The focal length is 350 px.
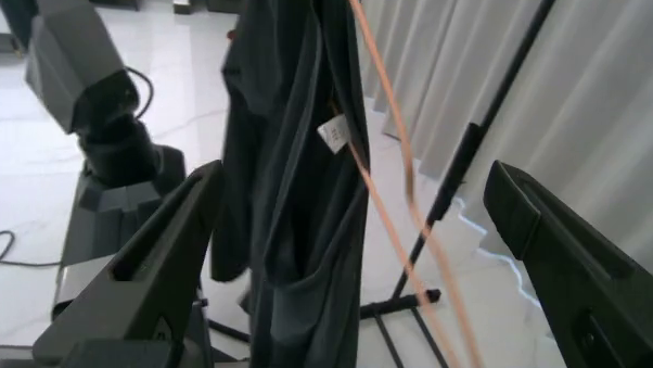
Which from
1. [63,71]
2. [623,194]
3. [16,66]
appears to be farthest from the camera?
[16,66]

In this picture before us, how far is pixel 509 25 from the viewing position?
4.337ft

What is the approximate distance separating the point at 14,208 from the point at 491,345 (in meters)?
1.793

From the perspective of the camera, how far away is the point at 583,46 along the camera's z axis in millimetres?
1089

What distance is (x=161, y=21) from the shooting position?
2.986 meters

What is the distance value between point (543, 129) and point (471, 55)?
46.4 centimetres

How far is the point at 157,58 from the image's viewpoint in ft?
7.952

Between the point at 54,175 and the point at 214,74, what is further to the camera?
the point at 214,74

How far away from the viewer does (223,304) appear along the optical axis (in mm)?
1139

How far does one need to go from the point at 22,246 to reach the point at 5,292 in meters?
0.178

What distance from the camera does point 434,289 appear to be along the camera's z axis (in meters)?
1.330

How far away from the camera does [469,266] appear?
4.734 ft

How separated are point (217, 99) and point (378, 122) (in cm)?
99.2

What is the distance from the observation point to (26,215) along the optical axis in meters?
1.290

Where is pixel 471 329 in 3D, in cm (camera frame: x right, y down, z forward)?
(50.5, 50.8, 122.0)

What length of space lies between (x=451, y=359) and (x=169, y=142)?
1.524m

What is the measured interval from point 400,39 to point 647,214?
4.977 ft

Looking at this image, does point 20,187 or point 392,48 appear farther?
point 392,48

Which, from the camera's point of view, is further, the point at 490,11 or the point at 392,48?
the point at 392,48

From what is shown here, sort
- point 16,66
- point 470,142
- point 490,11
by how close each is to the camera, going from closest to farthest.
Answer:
point 470,142 < point 490,11 < point 16,66

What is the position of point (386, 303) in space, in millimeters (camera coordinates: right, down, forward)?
(205, 410, 1208)

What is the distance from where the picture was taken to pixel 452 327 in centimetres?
121.5

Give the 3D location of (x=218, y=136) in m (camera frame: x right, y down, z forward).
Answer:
(-0.556, -0.246, 1.800)
